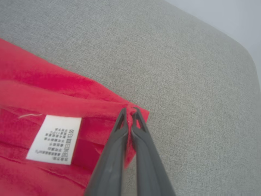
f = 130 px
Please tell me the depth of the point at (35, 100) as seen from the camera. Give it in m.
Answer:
0.137
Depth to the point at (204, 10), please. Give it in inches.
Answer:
17.2
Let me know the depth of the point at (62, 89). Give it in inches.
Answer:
6.0
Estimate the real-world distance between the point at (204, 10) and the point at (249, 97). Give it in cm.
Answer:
33.6
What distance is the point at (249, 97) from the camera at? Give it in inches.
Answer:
10.0
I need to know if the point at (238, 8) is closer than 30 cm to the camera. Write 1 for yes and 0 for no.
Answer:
0
